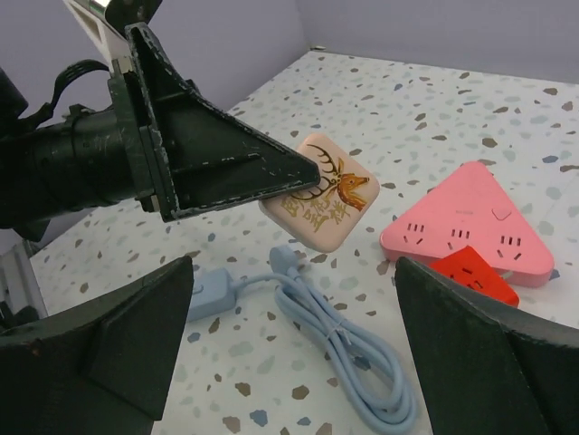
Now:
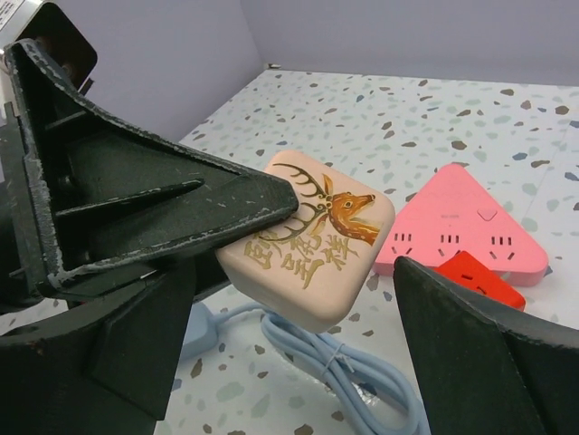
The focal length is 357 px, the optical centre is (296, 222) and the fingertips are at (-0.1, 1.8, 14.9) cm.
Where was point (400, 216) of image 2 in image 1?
[416, 206]
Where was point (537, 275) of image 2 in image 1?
[541, 277]
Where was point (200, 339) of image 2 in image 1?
[219, 300]
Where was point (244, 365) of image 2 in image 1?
[256, 328]
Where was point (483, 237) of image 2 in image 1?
[493, 236]
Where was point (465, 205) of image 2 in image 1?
[481, 202]
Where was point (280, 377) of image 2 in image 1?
[286, 342]
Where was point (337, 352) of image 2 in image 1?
[339, 325]
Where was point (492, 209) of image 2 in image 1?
[507, 209]
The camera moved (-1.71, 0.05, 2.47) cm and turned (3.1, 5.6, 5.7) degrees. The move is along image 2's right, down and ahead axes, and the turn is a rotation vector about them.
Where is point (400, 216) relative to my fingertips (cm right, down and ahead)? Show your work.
Same point in image 1: (416, 206)
Lens distortion: small
Without the rotation = (416, 206) rotated by (-3.1, -5.6, -5.7) degrees = (377, 216)
Shift in x = 377 - 400 = -23 px
Pixels from centre = 377 - 296 = 81 px
Depth = (focal length * move right - pixels from centre * move ahead) / shift = (357 * (-1.71) - 81 * 2.47) / (-23) = (-610.47 - 200.07) / (-23) = -810.54 / (-23) = 35.2 cm
Right of the camera = (x - centre x) * depth / focal length = (400 - 296) * 35.2 / 357 = 10.3 cm
Down from the camera = (y - centre y) * depth / focal length = (216 - 222) * 35.2 / 357 = -0.6 cm
Offset = (right, down, depth) - fingertips = (10.3, -0.6, 35.2) - (-0.1, 1.8, 14.9) = (10.4, -2.4, 20.3) cm
If I closed now, would that point be between the fingertips? no
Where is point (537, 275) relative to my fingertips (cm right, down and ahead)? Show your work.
Same point in image 1: (541, 277)
Lens distortion: small
Without the rotation = (541, 277) rotated by (-3.1, -5.6, -5.7) degrees = (499, 271)
Shift in x = 499 - 537 = -38 px
Pixels from centre = 499 - 296 = 203 px
Depth = (focal length * move right - pixels from centre * move ahead) / shift = (357 * (-1.71) - 203 * 2.47) / (-38) = (-610.47 - 501.41) / (-38) = -1111.88 / (-38) = 29.3 cm
Right of the camera ~ 20.1 cm
Down from the camera ~ 4.3 cm
Offset = (right, down, depth) - fingertips = (20.1, 4.3, 29.3) - (-0.1, 1.8, 14.9) = (20.2, 2.5, 14.4) cm
If I closed now, would that point be between the fingertips? no
